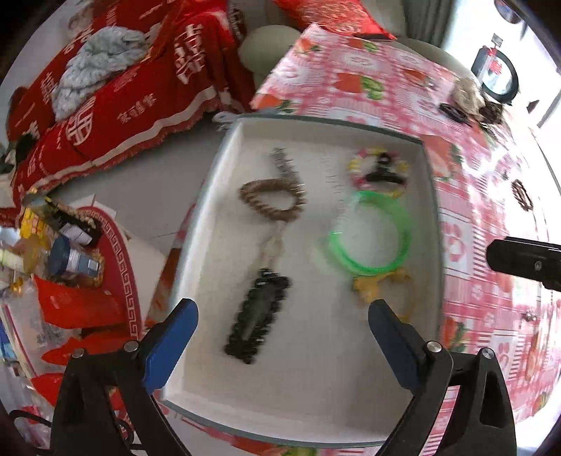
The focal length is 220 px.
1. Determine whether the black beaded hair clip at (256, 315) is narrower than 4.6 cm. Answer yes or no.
Yes
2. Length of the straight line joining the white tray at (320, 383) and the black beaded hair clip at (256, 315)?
About 8 cm
